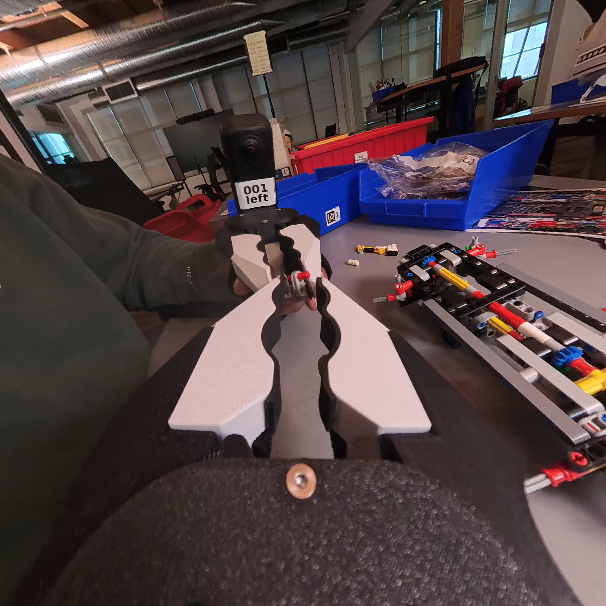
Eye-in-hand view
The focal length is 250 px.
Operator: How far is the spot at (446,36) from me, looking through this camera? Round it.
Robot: Estimated at 329 cm.
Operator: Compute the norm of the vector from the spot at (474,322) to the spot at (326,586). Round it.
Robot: Somewhere around 21 cm.
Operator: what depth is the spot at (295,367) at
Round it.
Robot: It's 25 cm away.
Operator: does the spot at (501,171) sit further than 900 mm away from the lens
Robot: nope
